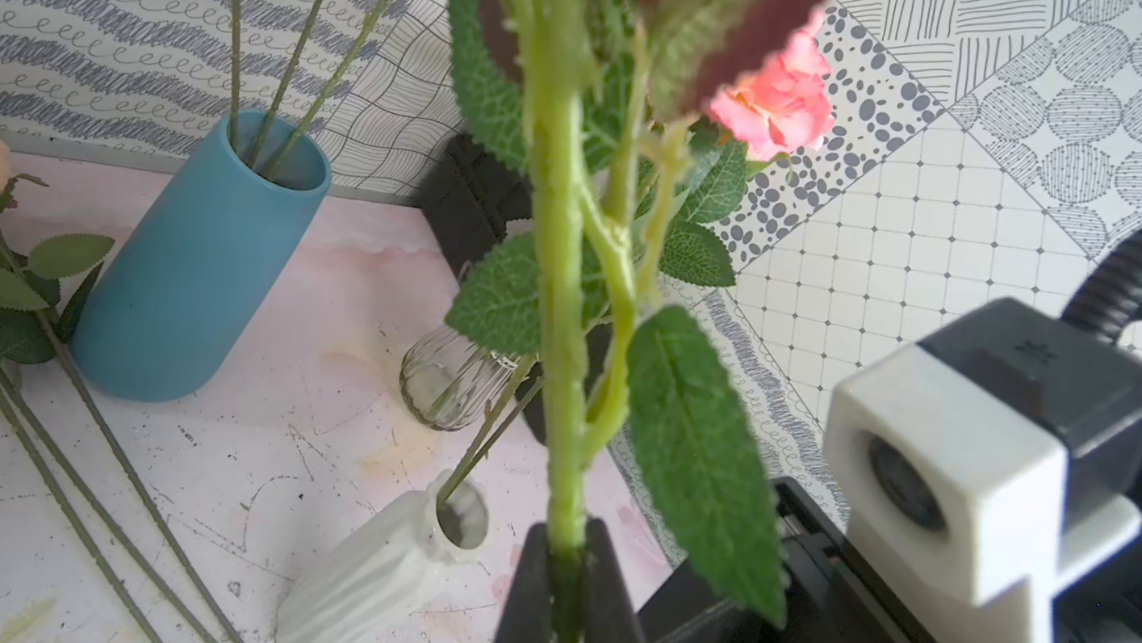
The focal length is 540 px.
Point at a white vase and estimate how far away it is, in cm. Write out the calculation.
Pixel: (376, 579)
Edge pixels: (351, 534), (410, 611)
Size in pixels = sqrt((410 - 351)^2 + (611 - 534)^2) = 97 px
Actual size ≈ 5.8 cm
Distance from the camera = focal length * actual size / size in pixels = 540 * 5.8 / 97 = 32.3 cm
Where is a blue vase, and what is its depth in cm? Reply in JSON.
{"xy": [187, 280], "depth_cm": 34.0}
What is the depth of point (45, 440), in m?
0.343
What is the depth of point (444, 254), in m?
0.791
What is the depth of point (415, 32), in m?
0.611
